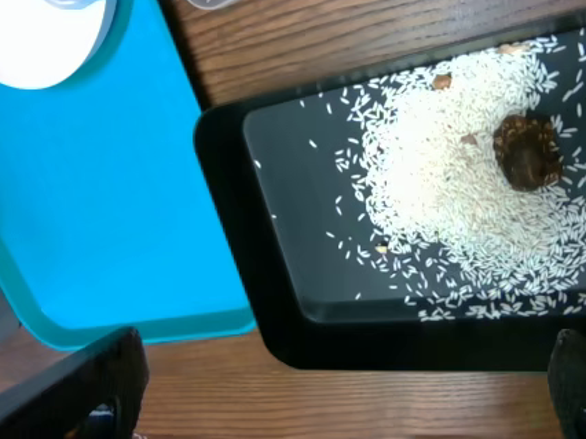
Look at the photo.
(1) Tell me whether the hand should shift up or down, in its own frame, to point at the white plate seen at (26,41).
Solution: up
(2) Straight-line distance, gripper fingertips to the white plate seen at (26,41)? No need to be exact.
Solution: 37 centimeters
